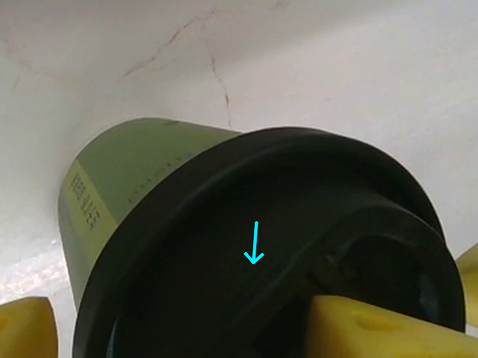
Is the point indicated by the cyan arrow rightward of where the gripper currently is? Yes.
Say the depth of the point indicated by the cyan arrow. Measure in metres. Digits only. 0.09
